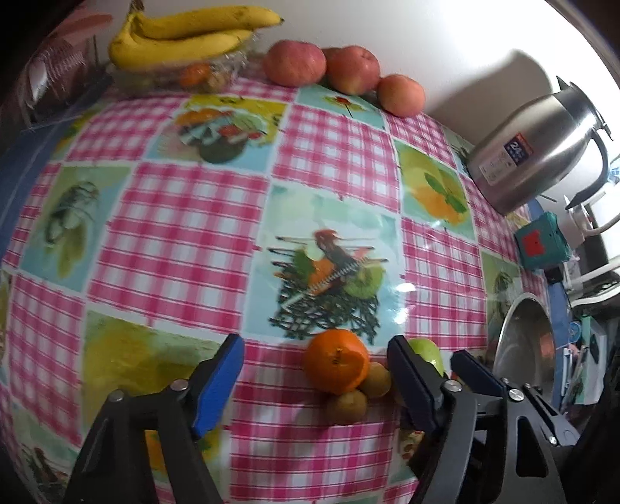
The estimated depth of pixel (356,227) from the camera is 7.5 inches.
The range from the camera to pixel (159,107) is 6.7 inches.
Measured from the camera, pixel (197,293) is 5.6 inches away.
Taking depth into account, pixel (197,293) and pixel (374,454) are 6.9 inches apart.
